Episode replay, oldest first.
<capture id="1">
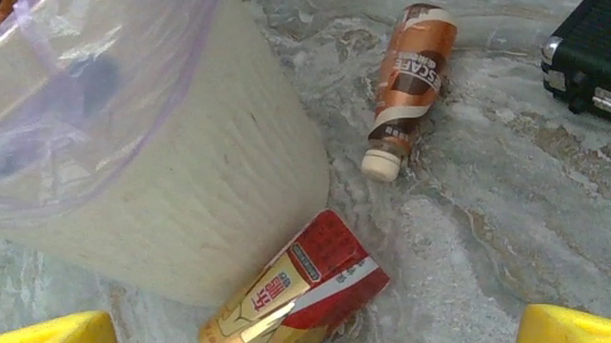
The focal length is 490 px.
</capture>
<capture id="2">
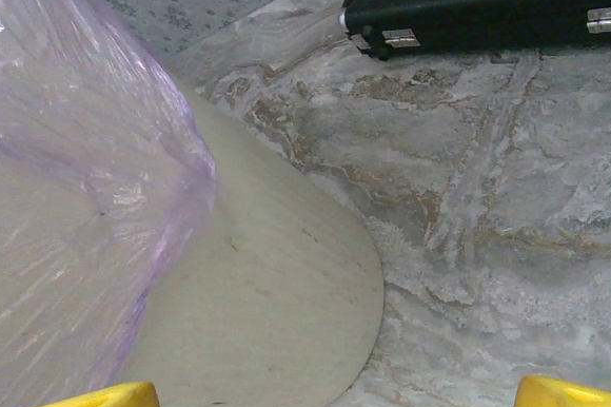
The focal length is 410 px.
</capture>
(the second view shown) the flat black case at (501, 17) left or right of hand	right
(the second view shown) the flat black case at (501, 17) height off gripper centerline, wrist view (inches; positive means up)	3.8
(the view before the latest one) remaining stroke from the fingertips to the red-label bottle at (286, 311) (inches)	7.5
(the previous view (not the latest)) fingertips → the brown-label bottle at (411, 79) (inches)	13.9
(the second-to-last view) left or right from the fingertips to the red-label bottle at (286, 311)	left
